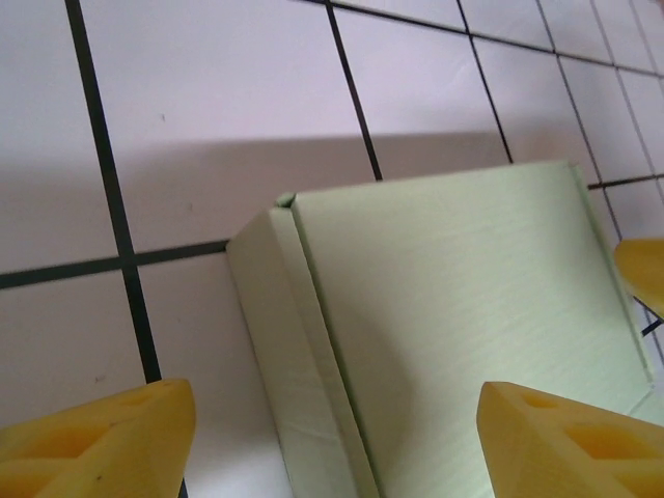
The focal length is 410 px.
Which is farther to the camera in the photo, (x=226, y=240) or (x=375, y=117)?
(x=375, y=117)

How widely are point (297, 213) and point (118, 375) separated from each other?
0.063 meters

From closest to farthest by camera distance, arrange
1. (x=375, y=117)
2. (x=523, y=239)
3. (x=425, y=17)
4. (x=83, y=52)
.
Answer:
(x=83, y=52), (x=523, y=239), (x=375, y=117), (x=425, y=17)

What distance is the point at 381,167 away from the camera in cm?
17.4

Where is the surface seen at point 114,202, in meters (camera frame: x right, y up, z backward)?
(-0.061, 0.014, -0.116)

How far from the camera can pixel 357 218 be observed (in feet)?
0.354

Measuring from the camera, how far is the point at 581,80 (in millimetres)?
304

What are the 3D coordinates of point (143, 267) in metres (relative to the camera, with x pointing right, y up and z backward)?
(-0.053, -0.004, -0.116)

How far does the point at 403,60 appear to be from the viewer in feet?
0.649

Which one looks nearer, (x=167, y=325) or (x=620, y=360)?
(x=167, y=325)

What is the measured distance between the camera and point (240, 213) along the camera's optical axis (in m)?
0.135

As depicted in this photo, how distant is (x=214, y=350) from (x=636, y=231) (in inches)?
12.28

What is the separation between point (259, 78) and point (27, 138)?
7.8cm

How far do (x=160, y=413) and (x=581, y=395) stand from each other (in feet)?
0.456

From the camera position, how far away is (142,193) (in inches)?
4.74

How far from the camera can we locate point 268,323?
11.5 centimetres

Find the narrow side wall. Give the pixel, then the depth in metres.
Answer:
[275, 343], 0.113 metres

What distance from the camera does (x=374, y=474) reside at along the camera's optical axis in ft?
0.307
